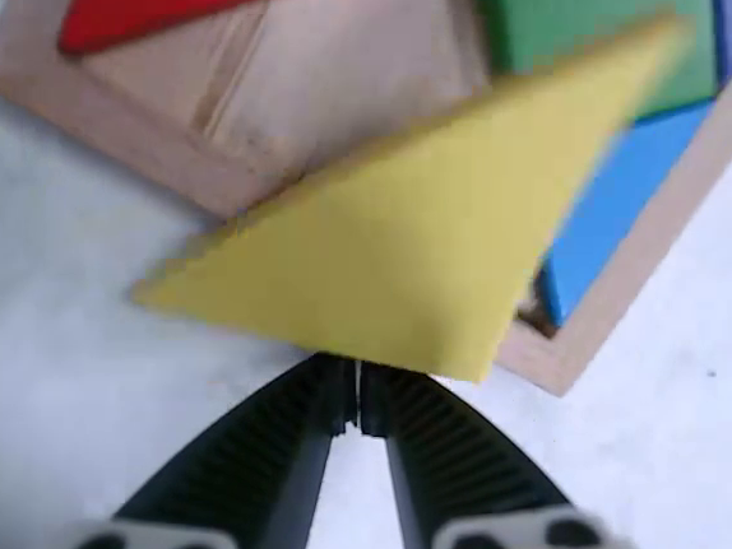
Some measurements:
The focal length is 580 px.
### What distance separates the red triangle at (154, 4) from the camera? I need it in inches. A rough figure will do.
4 inches.

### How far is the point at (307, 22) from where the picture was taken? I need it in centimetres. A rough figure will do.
11 centimetres.

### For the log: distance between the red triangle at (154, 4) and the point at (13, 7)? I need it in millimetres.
26 millimetres.

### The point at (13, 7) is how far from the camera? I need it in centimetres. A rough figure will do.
10 centimetres.

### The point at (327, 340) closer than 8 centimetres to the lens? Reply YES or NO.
NO.

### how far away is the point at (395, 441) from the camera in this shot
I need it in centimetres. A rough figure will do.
10 centimetres.

